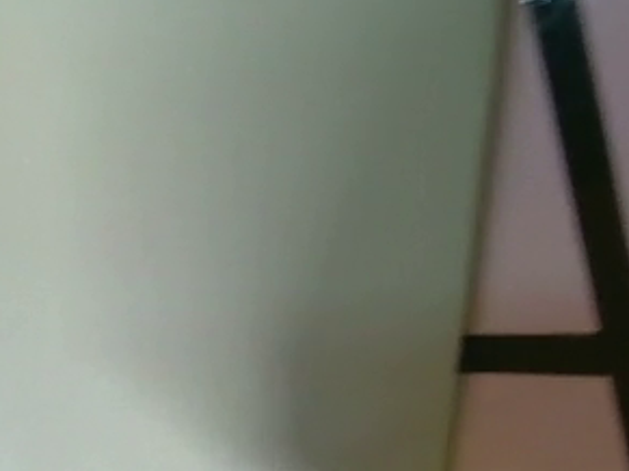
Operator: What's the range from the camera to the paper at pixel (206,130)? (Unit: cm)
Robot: approx. 9.2 cm
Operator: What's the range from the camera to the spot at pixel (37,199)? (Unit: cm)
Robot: approx. 11.5 cm
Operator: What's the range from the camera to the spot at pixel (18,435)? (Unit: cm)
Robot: approx. 14.2 cm
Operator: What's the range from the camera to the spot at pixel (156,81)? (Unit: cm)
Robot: approx. 9.4 cm
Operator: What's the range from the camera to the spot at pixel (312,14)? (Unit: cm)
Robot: approx. 8.0 cm
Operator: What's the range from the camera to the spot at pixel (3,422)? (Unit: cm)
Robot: approx. 14.4 cm
